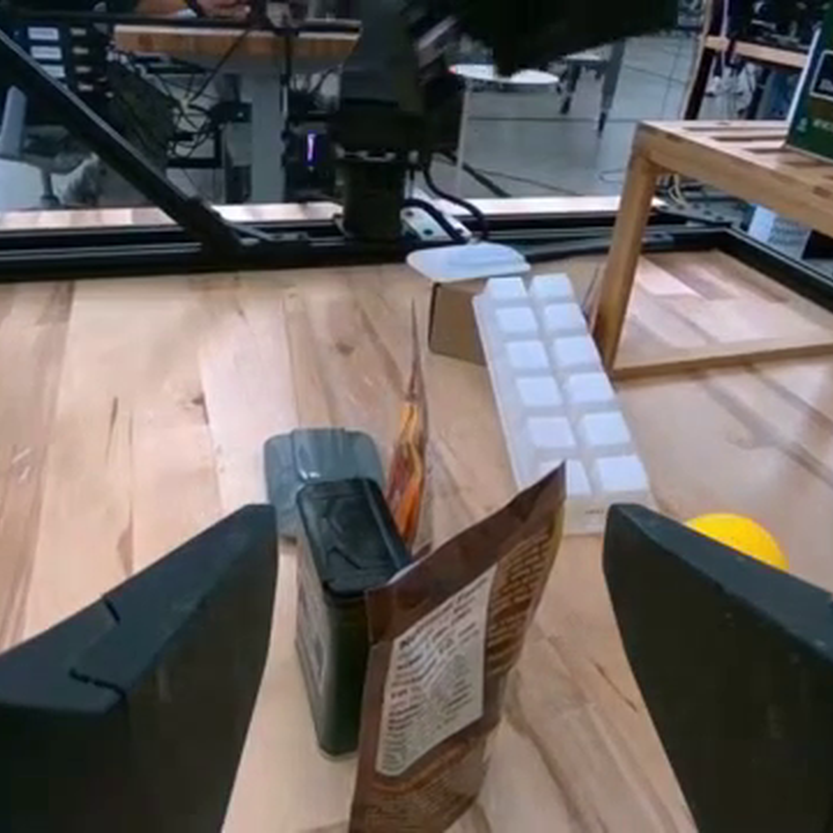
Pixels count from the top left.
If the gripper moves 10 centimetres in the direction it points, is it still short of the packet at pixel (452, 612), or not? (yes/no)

no

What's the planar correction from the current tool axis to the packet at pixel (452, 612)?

right 0.8 centimetres / down 6.1 centimetres

